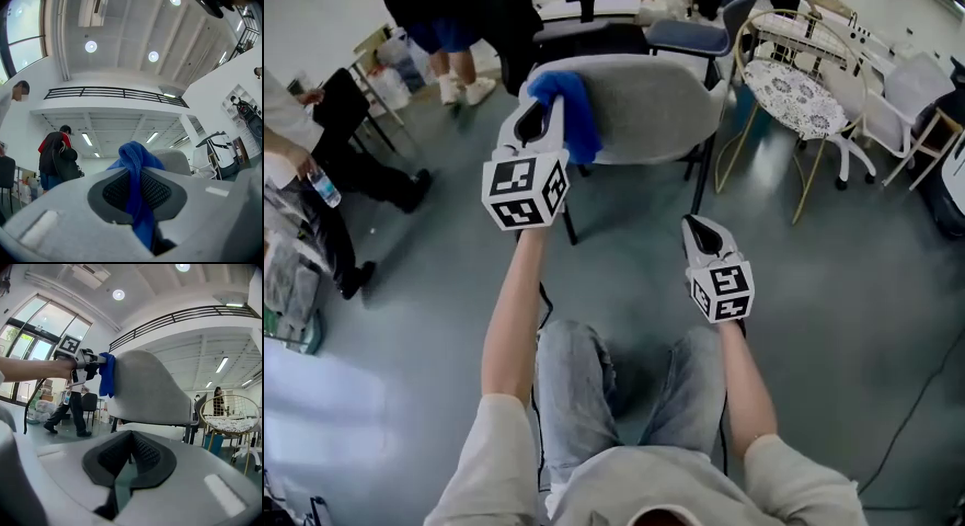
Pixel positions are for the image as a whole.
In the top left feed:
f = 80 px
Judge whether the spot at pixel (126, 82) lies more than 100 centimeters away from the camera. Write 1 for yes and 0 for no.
1
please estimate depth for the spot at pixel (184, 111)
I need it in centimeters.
around 270.4 centimeters
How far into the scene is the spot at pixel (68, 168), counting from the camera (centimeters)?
around 62.9 centimeters
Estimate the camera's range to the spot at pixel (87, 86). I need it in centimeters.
around 264.0 centimeters
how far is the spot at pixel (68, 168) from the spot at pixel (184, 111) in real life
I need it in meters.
around 3.658 meters
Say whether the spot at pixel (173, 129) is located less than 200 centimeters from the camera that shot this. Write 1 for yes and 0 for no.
0
